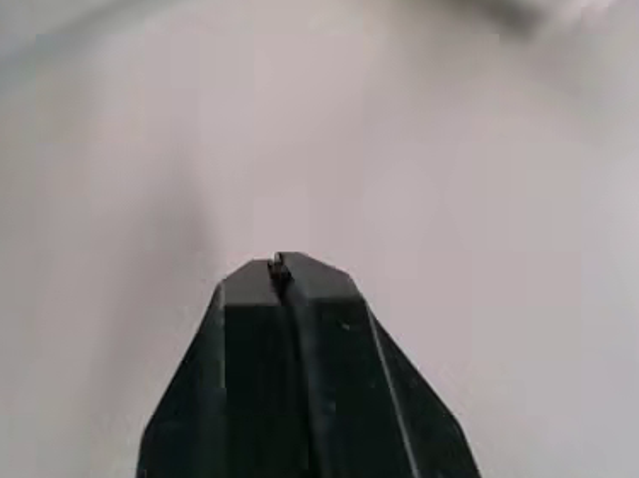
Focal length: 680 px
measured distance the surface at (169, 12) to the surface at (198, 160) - 4.9 centimeters
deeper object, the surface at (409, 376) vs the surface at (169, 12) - The surface at (169, 12)
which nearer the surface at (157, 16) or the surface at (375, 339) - The surface at (375, 339)
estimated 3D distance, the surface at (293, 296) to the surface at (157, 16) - 12.6 centimeters
